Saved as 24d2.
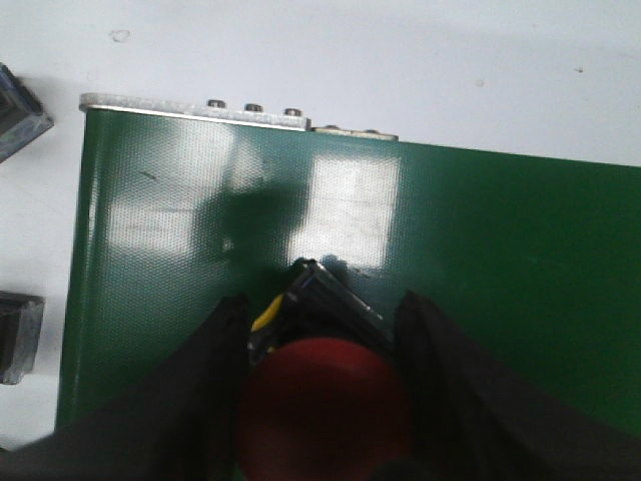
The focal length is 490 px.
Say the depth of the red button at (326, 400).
10.5 cm.
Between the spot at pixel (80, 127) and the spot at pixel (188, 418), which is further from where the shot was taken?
The spot at pixel (80, 127).
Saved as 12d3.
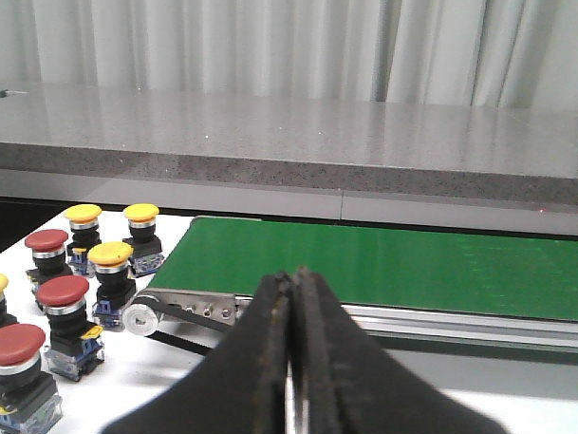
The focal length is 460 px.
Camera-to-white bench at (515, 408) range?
36.8 cm.
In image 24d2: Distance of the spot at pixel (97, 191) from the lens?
16.9 cm.
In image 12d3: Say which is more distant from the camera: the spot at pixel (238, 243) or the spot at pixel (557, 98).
The spot at pixel (557, 98).
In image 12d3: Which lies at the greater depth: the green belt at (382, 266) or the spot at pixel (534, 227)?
The spot at pixel (534, 227).
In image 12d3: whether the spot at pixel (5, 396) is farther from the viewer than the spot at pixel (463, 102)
No.
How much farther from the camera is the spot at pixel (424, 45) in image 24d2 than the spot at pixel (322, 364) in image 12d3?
17.8 cm.
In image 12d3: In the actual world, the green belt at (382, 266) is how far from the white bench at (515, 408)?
14.9 cm.
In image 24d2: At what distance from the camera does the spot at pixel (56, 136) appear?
23.4 cm.
